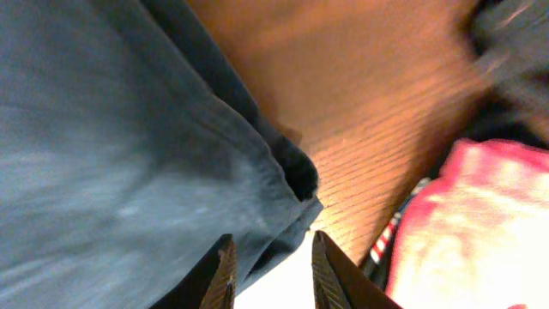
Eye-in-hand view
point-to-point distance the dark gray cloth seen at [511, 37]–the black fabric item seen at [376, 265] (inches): 5.0
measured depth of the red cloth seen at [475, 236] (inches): 5.1
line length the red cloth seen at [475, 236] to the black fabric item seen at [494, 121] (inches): 2.2
